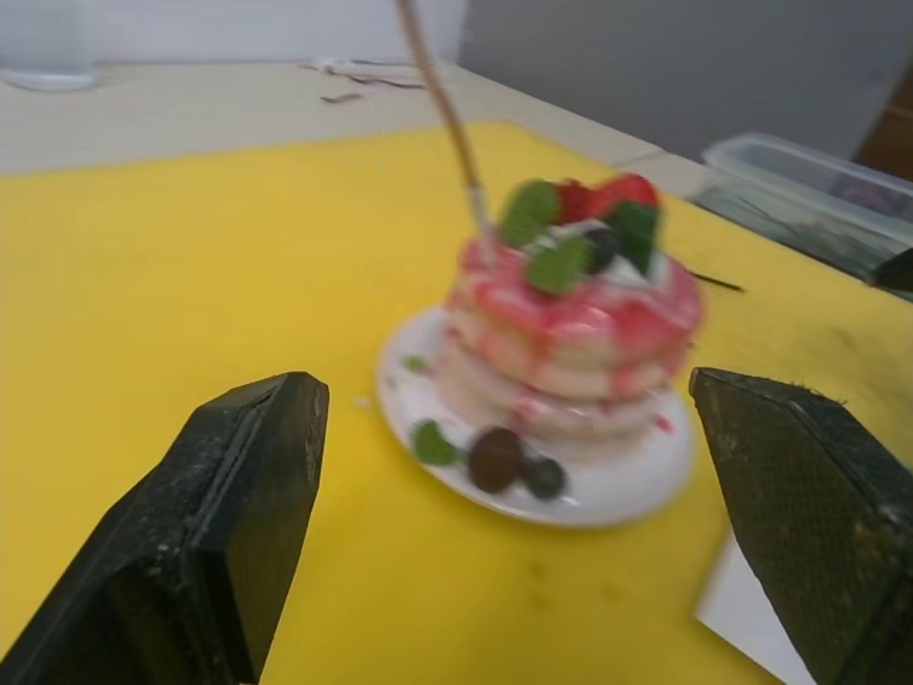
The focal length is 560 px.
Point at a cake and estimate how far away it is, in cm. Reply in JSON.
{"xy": [572, 314], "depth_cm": 15.8}
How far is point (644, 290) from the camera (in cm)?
16.3
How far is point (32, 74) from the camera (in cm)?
44.8
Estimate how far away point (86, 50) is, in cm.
47.1
